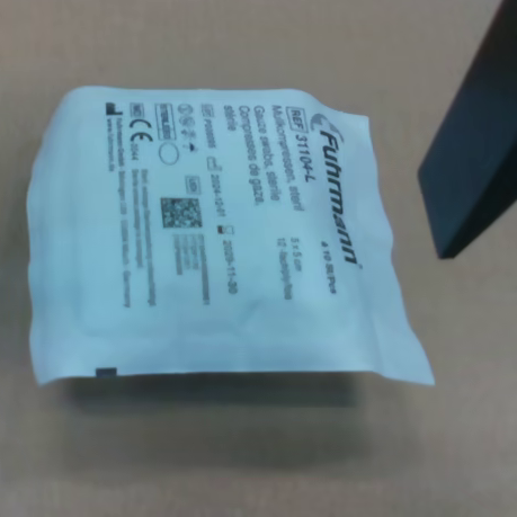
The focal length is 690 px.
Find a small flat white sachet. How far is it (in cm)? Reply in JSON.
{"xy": [219, 242], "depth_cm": 14.2}
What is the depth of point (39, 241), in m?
0.144
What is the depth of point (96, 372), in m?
0.128
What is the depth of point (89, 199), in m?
0.145
